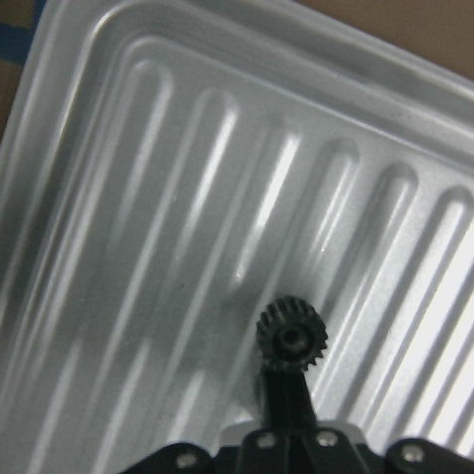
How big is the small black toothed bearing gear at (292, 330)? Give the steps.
True span ≈ 2.3 cm
Edge pixels: (292, 296), (292, 370)
Apparent span = 370 − 296 = 74 px
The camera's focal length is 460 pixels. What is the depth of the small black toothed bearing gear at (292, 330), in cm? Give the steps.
Depth = focal length × true span / apparent span = 460 × 2.3 / 74 = 14.3 cm
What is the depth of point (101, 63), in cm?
13.3
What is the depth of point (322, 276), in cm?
14.8
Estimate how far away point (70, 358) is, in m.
0.149
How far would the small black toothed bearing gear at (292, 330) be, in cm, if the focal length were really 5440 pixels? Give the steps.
Depth = focal length × true span / apparent span = 5440 × 2.3 / 74 = 169.1 cm
